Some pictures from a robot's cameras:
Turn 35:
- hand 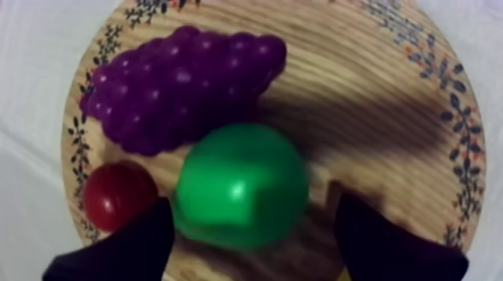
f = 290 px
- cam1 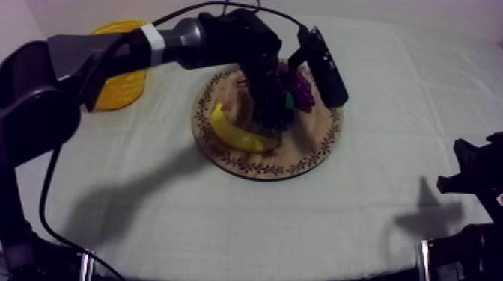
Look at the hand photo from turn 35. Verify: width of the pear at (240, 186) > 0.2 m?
No.
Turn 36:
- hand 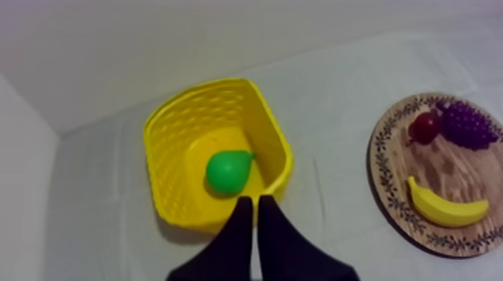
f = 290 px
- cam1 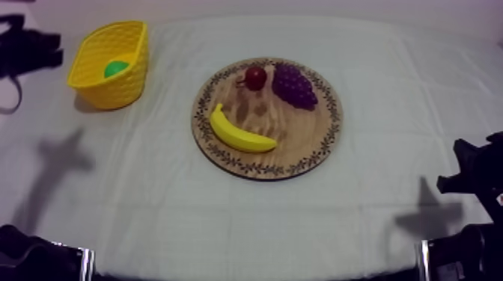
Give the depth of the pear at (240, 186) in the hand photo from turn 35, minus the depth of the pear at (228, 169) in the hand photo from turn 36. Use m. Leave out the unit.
-0.316
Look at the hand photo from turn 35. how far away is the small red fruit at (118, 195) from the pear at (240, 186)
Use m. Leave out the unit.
0.096
